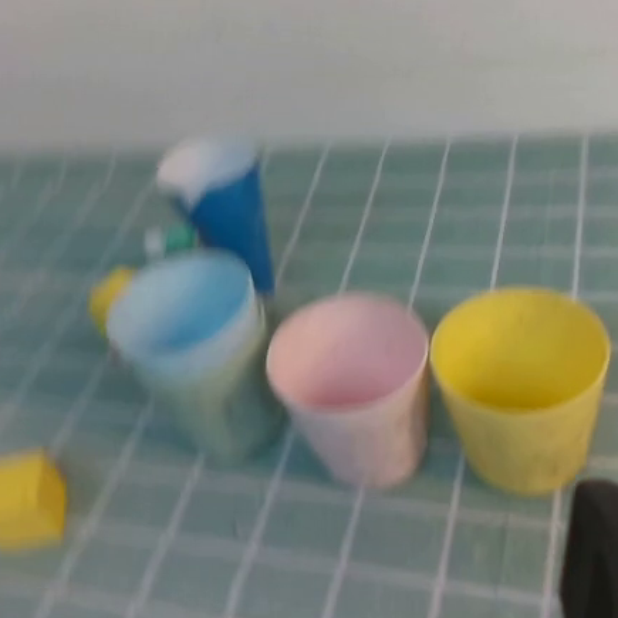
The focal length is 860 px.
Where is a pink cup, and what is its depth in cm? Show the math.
Position in the image: (348, 384)
Edges: (345, 480), (348, 293)
Apparent size = √((348 - 345)² + (480 - 293)²) = 187 px
Real size ≈ 9.4 cm
Distance = focal length × real size / apparent size = 860 × 9.4 / 187 = 43.2 cm
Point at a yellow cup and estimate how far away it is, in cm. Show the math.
Position in the image: (523, 384)
Edges: (490, 485), (534, 287)
Apparent size = √((534 - 490)² + (485 - 287)²) = 203 px
Real size ≈ 9.8 cm
Distance = focal length × real size / apparent size = 860 × 9.8 / 203 = 41.5 cm
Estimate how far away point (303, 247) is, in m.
0.577
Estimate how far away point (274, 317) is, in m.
0.544
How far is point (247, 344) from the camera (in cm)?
41.5
